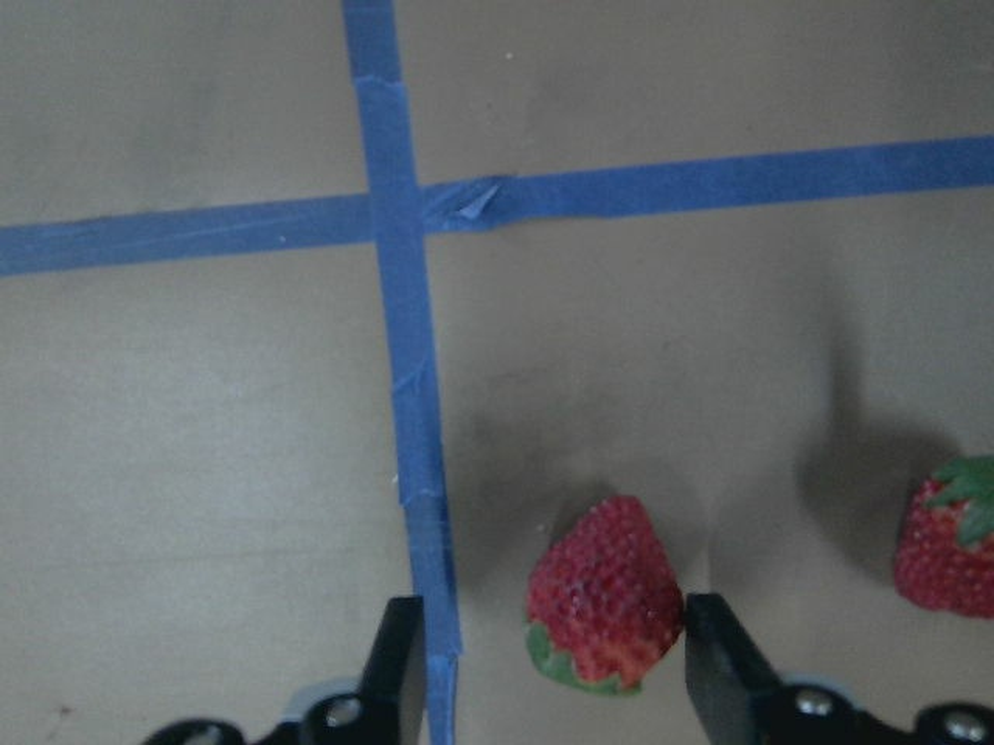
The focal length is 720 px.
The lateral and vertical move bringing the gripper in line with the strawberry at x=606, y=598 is 0.9 centimeters to the right and 1.6 centimeters up.
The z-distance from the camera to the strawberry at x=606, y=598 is 14.1 centimeters.
